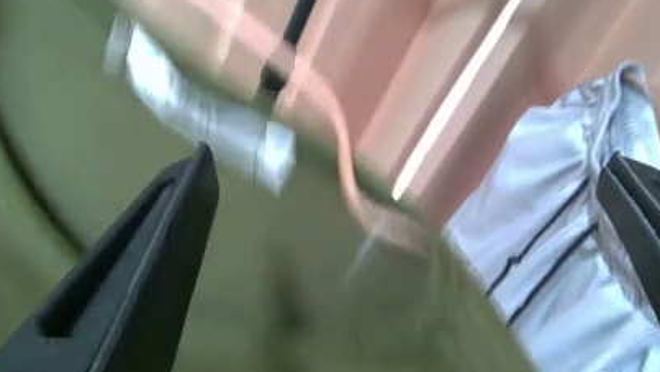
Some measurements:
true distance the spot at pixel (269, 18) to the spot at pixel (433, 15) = 0.281 metres
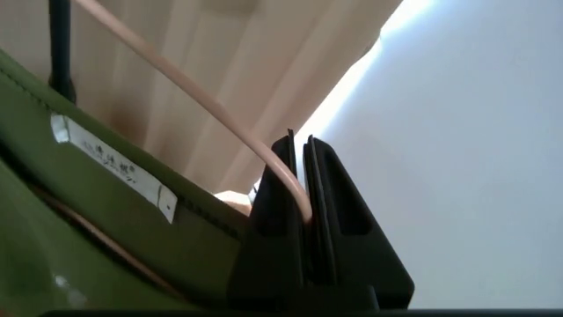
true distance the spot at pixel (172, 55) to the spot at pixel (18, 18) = 0.324 metres
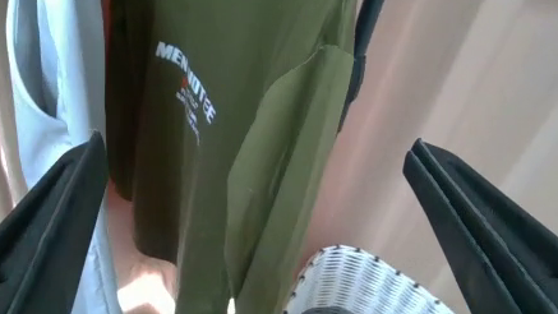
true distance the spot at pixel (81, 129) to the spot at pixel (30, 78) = 0.053 metres
